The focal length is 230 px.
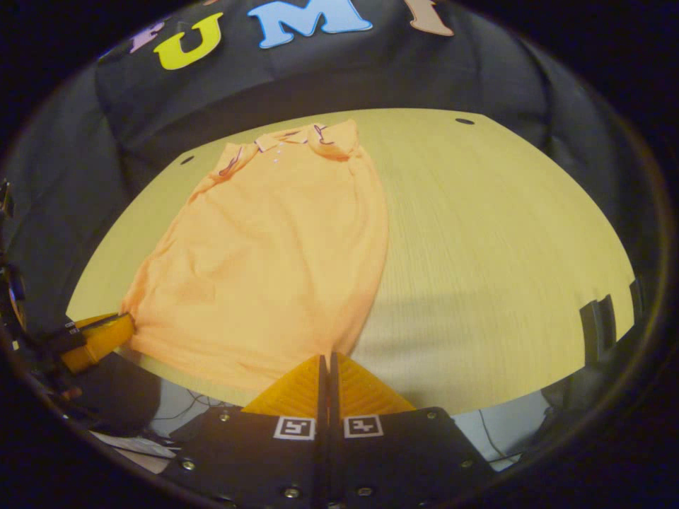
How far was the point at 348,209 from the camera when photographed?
0.251m

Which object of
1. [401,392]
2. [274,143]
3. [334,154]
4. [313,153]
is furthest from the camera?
[274,143]

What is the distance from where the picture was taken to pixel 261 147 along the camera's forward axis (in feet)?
1.421

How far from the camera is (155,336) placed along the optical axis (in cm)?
16.0

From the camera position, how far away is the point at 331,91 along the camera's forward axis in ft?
1.754

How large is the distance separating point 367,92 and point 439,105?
0.242 m

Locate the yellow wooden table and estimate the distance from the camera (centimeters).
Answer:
(495, 233), 20.0 centimeters

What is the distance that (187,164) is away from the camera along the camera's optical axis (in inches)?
20.38

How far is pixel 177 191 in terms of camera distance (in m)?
0.383

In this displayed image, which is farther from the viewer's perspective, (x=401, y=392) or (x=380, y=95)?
(x=380, y=95)

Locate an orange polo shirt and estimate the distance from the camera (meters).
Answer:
(276,262), 0.209 meters

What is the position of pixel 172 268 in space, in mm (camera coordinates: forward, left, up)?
(218, 198, -17)

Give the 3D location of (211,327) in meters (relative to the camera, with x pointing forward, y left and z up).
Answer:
(0.168, 0.113, -0.073)

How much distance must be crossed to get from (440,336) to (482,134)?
52.6cm

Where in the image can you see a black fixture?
(601,325)

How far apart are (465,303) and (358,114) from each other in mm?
633

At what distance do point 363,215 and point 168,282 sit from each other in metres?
0.237

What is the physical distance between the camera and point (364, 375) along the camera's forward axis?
0.356 feet

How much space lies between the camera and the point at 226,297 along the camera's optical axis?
19.0 centimetres

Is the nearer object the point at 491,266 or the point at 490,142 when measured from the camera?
the point at 491,266
